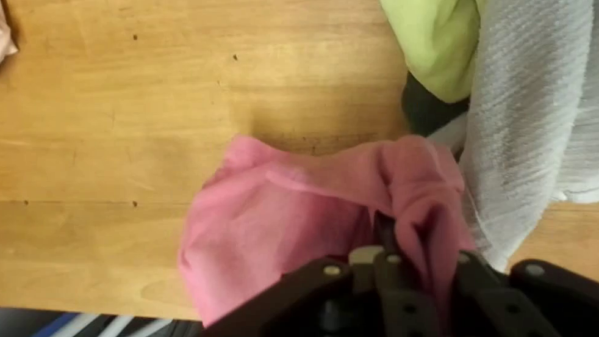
Question: Estimate the distance that separates point (449,71) and point (331,67). (Unit: m)
Answer: 0.102 m

Question: Estimate the distance that separates point (336,23) and point (111,90). (Unit: m)
Answer: 0.224 m

Question: Estimate the distance that separates point (184,2) and point (98,175). (Unit: m)
Answer: 0.207 m

Question: Hey, which is nearer the camera, point (111,90) or point (331,67)?
Answer: Point (331,67)

Question: Point (336,23) vs point (98,175): is the first one nearer the camera? (Y/N)
Answer: Y

Question: What's the depth of point (178,39) in this frame in m?
Answer: 0.399 m

Question: i need the depth for point (449,71)
(Unit: m)
Answer: 0.312 m

